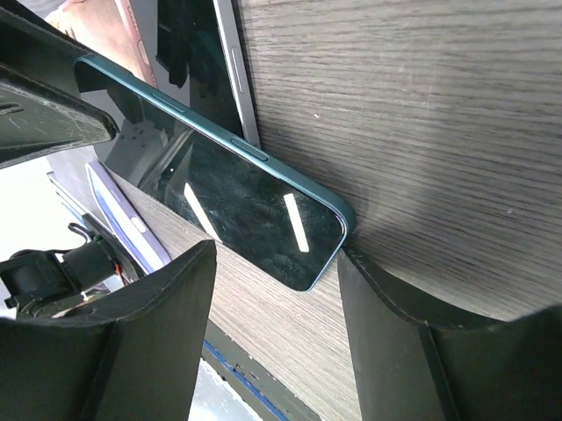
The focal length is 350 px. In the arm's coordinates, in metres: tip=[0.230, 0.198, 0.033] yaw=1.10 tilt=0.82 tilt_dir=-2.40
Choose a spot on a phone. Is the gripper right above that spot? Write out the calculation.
Phone: pixel (268, 212)
Spot straight below the gripper: (287, 243)
Error right in the image ≈ -0.009 m
Error up in the image ≈ 0.013 m
Image right, in the arm's axes = (cos(yaw), sin(yaw)) = (cos(1.10), sin(1.10)) = (0.454, 0.891)
Image up, in the arm's axes = (-sin(yaw), cos(yaw)) = (-0.891, 0.454)
Move = error right · image right + error up · image up = -0.009 · (0.454, 0.891) + 0.013 · (-0.891, 0.454) = (-0.016, -0.002) m
Goal = tip + move = (0.230, 0.198) + (-0.016, -0.002) = (0.214, 0.196) m
Length of the move = √((-0.016)² + (-0.002)²) = 0.016 m
Lined up (within 0.02 m)? 0.016 < 0.02, so yes
